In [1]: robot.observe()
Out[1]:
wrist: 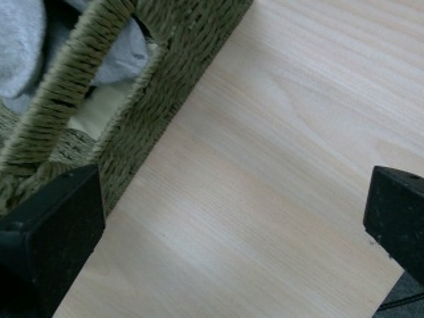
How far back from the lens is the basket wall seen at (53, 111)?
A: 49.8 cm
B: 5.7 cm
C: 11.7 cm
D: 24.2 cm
C: 11.7 cm
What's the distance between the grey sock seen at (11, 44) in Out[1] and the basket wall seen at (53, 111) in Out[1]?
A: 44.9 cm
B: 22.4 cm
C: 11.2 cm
C: 11.2 cm
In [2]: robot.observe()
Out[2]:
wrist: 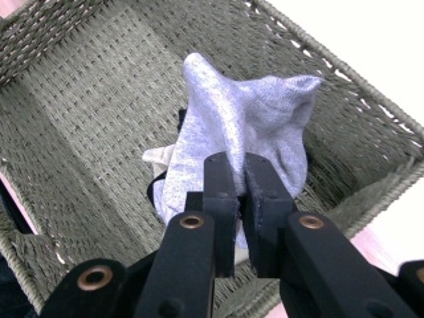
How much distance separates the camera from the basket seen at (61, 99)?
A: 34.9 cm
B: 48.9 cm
A: 34.9 cm
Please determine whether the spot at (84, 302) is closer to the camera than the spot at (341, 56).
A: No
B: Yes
B: Yes
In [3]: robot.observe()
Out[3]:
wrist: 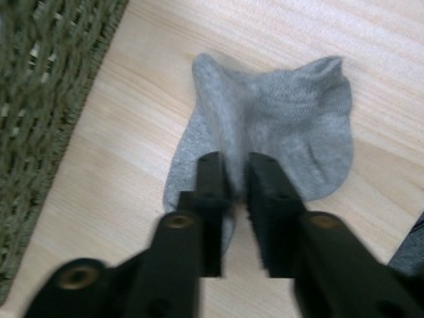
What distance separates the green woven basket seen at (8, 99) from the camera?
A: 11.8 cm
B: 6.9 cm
A: 11.8 cm
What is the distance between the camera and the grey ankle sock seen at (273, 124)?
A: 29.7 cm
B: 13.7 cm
B: 13.7 cm
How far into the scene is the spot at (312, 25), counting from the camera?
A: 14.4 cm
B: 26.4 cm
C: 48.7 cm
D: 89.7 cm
A: 14.4 cm
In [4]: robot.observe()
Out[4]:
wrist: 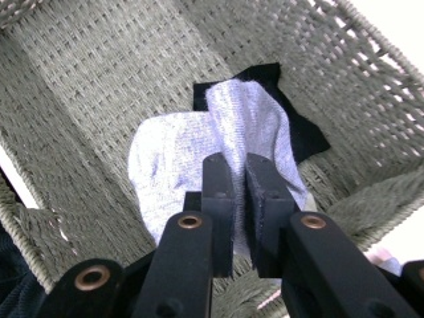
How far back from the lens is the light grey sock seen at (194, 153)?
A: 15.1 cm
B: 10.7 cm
B: 10.7 cm
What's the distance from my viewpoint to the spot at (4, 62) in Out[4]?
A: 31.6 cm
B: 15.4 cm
A: 31.6 cm
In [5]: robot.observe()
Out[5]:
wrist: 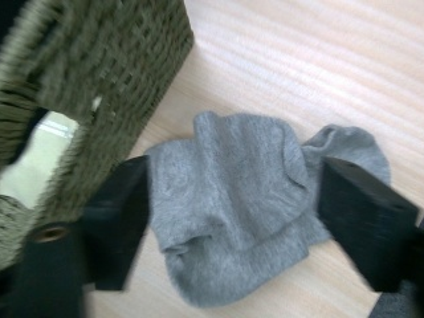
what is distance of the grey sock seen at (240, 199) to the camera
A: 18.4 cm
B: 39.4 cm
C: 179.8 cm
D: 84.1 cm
A: 18.4 cm
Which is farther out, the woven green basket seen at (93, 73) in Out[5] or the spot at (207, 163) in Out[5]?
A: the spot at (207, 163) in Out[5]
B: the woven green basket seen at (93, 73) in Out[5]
A: the spot at (207, 163) in Out[5]
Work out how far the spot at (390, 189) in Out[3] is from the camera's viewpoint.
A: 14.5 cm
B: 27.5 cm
A: 14.5 cm
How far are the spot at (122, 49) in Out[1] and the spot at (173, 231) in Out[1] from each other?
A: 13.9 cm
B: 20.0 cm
A: 13.9 cm
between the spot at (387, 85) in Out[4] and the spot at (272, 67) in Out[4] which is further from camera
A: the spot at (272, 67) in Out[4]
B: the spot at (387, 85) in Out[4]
A: the spot at (272, 67) in Out[4]
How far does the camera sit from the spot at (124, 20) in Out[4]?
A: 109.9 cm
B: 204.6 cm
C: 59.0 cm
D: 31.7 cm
D: 31.7 cm
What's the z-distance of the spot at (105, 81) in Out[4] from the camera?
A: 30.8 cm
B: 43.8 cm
A: 30.8 cm
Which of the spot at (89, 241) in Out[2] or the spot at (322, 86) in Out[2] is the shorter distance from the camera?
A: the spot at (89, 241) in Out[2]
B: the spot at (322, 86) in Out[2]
B: the spot at (322, 86) in Out[2]
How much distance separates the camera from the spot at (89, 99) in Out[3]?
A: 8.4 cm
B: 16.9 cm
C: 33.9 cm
B: 16.9 cm
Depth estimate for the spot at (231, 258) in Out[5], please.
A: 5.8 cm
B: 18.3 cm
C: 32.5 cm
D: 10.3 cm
B: 18.3 cm
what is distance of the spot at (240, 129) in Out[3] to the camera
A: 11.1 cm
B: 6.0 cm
A: 11.1 cm
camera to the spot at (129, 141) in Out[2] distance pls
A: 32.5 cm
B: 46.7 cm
A: 32.5 cm
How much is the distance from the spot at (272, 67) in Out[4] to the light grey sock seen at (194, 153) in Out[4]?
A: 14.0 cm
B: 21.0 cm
B: 21.0 cm
